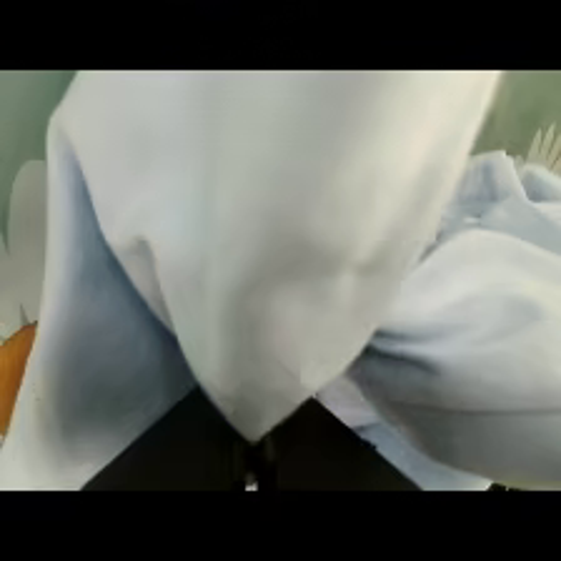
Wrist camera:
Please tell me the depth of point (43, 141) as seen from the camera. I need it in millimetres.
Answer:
147
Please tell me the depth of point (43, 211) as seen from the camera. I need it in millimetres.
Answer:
155
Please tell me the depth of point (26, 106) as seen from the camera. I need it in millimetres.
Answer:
141
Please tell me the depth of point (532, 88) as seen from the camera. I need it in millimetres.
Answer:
324
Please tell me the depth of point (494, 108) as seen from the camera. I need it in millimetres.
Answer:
303
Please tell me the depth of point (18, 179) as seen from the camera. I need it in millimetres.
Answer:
147
